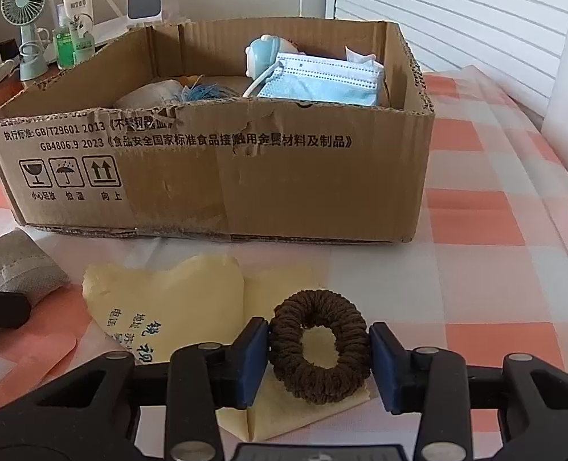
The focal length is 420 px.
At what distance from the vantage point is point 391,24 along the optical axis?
355 mm

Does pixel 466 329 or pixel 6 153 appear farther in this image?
pixel 6 153

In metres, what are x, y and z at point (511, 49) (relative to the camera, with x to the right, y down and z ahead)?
(0.265, -0.217, 0.418)

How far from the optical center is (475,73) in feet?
1.53

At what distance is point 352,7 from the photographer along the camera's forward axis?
2.693ft

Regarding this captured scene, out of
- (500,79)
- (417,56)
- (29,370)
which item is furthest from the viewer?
(417,56)

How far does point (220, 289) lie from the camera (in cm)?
19.1

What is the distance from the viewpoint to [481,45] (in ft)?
1.54

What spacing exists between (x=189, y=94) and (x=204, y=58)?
0.12m

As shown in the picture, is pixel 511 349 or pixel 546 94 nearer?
pixel 511 349

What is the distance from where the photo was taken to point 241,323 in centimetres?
18.3

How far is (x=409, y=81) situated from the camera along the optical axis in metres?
0.24

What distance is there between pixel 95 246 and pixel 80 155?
5.6 centimetres

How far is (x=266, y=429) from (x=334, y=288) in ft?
0.26

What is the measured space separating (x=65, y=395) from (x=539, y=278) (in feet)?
0.72

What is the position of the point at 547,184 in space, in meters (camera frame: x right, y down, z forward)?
(0.192, -0.034, 0.268)

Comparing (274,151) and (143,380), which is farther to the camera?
(274,151)

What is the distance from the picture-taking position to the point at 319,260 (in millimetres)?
219

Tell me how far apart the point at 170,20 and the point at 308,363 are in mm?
854

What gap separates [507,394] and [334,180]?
0.14 metres

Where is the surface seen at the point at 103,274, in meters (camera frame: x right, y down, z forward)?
(-0.092, 0.022, 0.202)

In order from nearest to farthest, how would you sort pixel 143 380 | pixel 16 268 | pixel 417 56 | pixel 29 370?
pixel 143 380 → pixel 29 370 → pixel 16 268 → pixel 417 56

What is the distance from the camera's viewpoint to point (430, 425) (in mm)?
63
